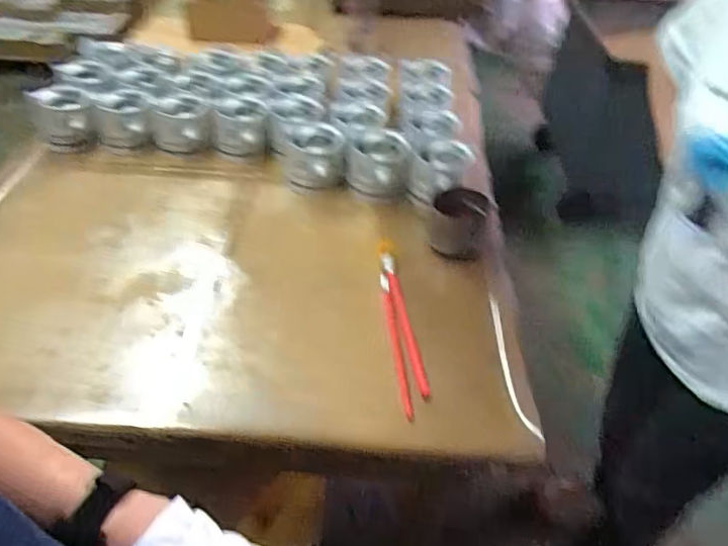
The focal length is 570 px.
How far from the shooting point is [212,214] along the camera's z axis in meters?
1.048

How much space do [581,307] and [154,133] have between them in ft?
4.816

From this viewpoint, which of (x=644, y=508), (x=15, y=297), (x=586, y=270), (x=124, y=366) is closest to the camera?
(x=124, y=366)

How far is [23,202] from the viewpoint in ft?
3.413

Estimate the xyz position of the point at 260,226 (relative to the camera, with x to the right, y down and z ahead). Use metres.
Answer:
(-0.187, -0.083, 1.028)

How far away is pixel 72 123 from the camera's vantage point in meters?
1.158

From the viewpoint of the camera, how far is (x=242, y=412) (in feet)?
2.337

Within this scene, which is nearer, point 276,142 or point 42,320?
point 42,320

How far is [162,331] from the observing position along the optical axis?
2.643 ft

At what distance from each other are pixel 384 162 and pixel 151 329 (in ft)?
1.634

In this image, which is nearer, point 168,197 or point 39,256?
point 39,256

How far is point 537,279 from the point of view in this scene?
2.072 metres

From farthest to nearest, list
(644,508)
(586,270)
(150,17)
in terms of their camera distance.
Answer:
(586,270), (150,17), (644,508)

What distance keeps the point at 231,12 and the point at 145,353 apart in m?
1.324

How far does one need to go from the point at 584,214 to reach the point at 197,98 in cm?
210.2

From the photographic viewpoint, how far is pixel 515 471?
1.624m

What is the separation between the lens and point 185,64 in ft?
4.312

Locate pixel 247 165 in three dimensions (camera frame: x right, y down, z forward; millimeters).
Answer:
(-233, -215, 1139)

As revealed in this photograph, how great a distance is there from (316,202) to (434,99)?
1.226ft

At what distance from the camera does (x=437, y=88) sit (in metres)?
1.274

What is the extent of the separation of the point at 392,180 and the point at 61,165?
67.7 cm

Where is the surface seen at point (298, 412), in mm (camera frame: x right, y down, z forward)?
(-82, 175, 720)
